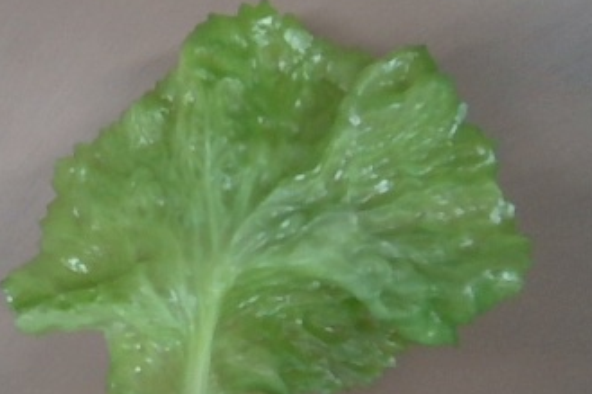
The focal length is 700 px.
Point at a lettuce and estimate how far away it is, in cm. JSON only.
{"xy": [288, 216], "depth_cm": 17.1}
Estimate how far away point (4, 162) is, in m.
0.250
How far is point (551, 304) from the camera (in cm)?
24.6
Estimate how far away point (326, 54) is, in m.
0.186
